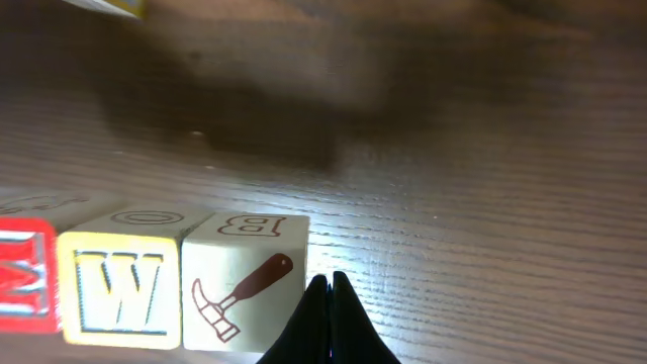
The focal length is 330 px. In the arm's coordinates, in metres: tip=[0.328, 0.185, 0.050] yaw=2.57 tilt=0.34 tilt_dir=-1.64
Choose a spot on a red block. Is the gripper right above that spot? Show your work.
Red block: at (24, 278)
Where the gripper would land: (342, 238)
Offset right in the picture ≈ -0.076 m
Offset up in the picture ≈ 0.009 m (measured in the arm's xy plane; from this camera angle, the point appears below the landing spot)
Picture right, in the arm's axes = (cos(yaw), sin(yaw)) = (cos(2.57), sin(2.57)) = (-0.841, 0.541)
Picture up, in the arm's axes = (-sin(yaw), cos(yaw)) = (-0.541, -0.841)
Move = offset right × picture right + offset up × picture up = -0.076 × (-0.841, 0.541) + 0.009 × (-0.541, -0.841) = (0.059, -0.049) m
New position = tip + move = (0.328, 0.185) + (0.059, -0.049) = (0.387, 0.136) m
Length of the move = √(0.059² + (-0.049)²) = 0.077 m
Lined up (within 0.02 m)? 0.077 ≥ 0.02, so no
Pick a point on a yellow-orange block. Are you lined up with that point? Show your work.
Yellow-orange block: at (120, 288)
Where the gripper would land: (342, 238)
Offset right in the picture ≈ -0.049 m
Offset up in the picture ≈ 0.009 m (measured in the arm's xy plane; from this camera angle, the point appears below the landing spot)
Picture right, in the arm's axes = (cos(yaw), sin(yaw)) = (cos(2.57), sin(2.57)) = (-0.841, 0.541)
Picture up, in the arm's axes = (-sin(yaw), cos(yaw)) = (-0.541, -0.841)
Move = offset right × picture right + offset up × picture up = -0.049 × (-0.841, 0.541) + 0.009 × (-0.541, -0.841) = (0.036, -0.034) m
New position = tip + move = (0.328, 0.185) + (0.036, -0.034) = (0.364, 0.151) m
Length of the move = √(0.036² + (-0.034)²) = 0.050 m
Lined up (within 0.02 m)? 0.050 ≥ 0.02, so no
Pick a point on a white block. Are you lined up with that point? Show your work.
White block: at (243, 288)
Where the gripper would land: (342, 238)
Offset right in the picture ≈ -0.018 m
Offset up in the picture ≈ 0.009 m (measured in the arm's xy plane; from this camera angle, the point appears below the landing spot)
Picture right, in the arm's axes = (cos(yaw), sin(yaw)) = (cos(2.57), sin(2.57)) = (-0.841, 0.541)
Picture up, in the arm's axes = (-sin(yaw), cos(yaw)) = (-0.541, -0.841)
Move = offset right × picture right + offset up × picture up = -0.018 × (-0.841, 0.541) + 0.009 × (-0.541, -0.841) = (0.010, -0.017) m
New position = tip + move = (0.328, 0.185) + (0.010, -0.017) = (0.338, 0.168) m
Length of the move = √(0.010² + (-0.017)²) = 0.01972 m
Lined up (within 0.02 m)? 0.01972 < 0.02, so yes
